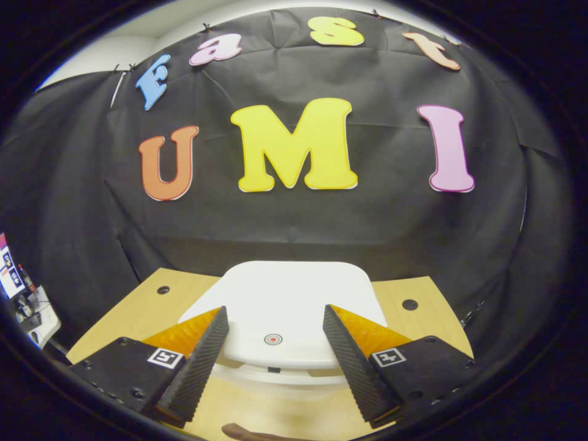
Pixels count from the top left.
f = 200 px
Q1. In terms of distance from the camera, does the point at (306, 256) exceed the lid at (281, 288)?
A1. yes

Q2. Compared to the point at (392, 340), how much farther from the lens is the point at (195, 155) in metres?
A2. 0.48 m

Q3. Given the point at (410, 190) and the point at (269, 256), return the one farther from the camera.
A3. the point at (269, 256)

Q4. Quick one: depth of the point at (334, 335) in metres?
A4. 0.12 m

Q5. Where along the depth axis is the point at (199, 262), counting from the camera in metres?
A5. 0.69 m

